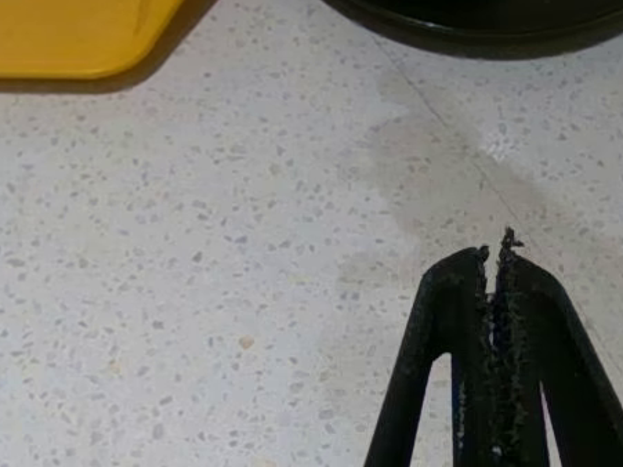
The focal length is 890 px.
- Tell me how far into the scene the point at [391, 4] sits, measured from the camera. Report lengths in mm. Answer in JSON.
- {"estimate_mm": 373}
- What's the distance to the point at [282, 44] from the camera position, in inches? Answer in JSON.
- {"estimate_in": 14.8}
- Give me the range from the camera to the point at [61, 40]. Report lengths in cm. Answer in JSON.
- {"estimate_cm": 37.7}
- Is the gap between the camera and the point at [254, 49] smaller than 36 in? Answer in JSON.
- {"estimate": true}
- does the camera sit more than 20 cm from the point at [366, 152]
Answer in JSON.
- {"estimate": true}
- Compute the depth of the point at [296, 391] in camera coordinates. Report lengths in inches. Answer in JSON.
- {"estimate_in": 11.6}
